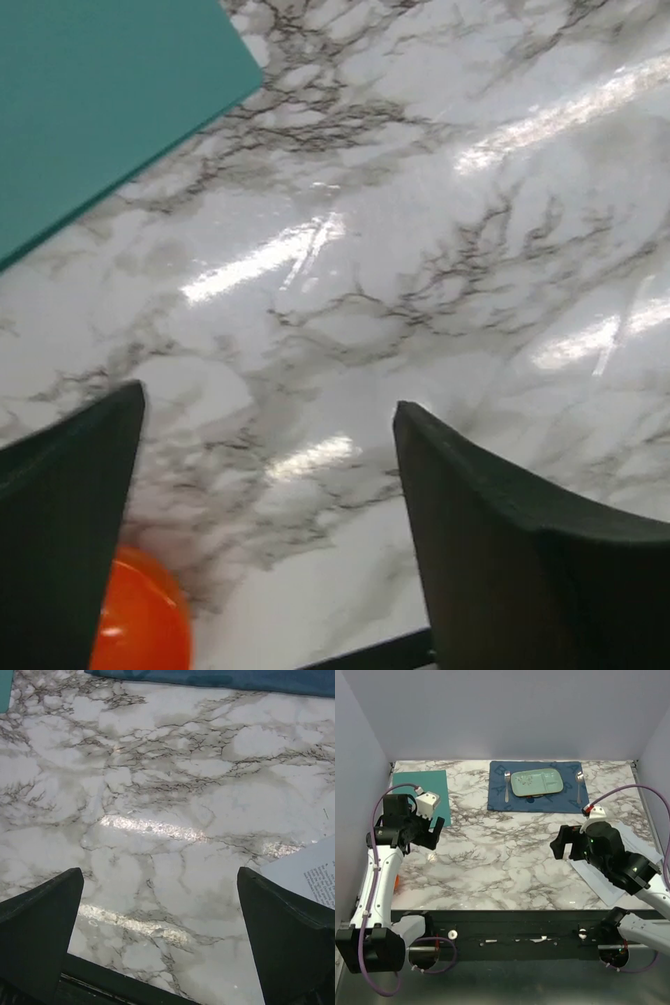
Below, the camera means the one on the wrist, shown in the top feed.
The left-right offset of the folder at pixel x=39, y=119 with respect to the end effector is 142 millimeters to the left.
